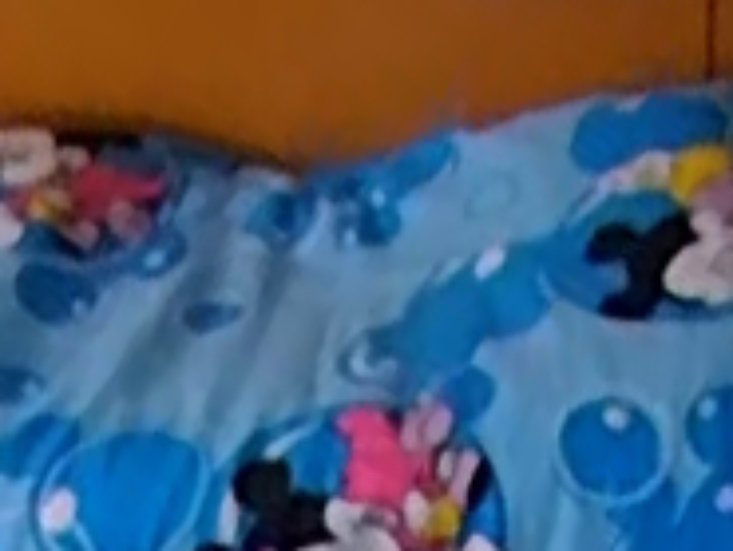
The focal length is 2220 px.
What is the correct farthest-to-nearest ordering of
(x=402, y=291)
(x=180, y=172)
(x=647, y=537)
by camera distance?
(x=180, y=172)
(x=402, y=291)
(x=647, y=537)

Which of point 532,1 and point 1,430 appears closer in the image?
point 1,430

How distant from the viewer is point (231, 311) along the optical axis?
1144 millimetres

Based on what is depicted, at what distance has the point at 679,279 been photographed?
3.566 feet

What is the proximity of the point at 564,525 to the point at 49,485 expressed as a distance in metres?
0.235

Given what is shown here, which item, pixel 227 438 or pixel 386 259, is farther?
pixel 386 259

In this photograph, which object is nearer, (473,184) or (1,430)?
(1,430)

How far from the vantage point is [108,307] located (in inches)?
45.21

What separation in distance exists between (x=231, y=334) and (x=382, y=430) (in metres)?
0.141

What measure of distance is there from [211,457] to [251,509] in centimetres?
4.1

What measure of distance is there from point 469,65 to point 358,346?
305mm

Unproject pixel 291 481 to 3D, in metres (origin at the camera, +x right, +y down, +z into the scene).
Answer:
(-0.034, 0.093, 1.001)

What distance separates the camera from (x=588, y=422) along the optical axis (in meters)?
1.001

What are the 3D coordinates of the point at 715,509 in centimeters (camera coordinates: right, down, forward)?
(15.6, 10.4, 98.3)

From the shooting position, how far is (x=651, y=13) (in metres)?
1.255

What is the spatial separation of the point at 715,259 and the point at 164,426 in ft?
0.918

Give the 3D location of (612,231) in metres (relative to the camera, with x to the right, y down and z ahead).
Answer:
(0.123, -0.022, 1.105)

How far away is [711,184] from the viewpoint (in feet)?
3.671

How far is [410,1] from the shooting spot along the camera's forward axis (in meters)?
1.316

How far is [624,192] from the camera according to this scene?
112.7 cm

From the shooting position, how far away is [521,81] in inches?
52.34

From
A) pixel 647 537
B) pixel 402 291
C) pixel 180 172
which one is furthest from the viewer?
pixel 180 172

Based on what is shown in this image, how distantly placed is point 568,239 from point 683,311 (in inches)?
3.32
